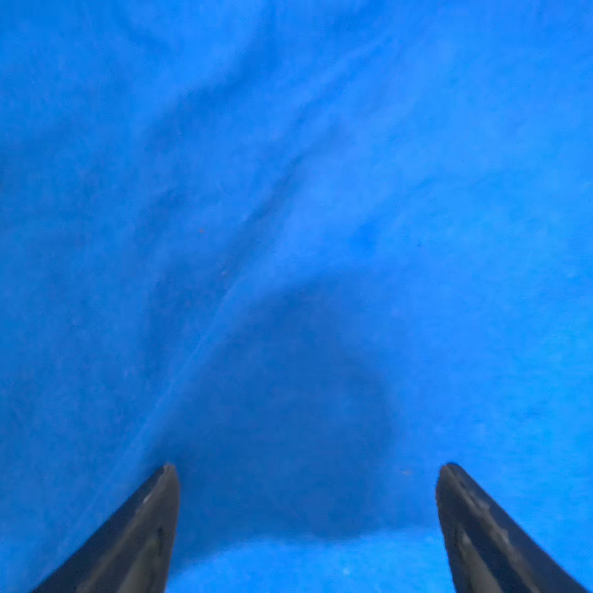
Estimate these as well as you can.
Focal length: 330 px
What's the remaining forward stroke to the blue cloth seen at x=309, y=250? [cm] 5.1
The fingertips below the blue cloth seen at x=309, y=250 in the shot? yes
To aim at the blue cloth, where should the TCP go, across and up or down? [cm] right 0.2; up 4.8
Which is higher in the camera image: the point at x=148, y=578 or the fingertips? the fingertips
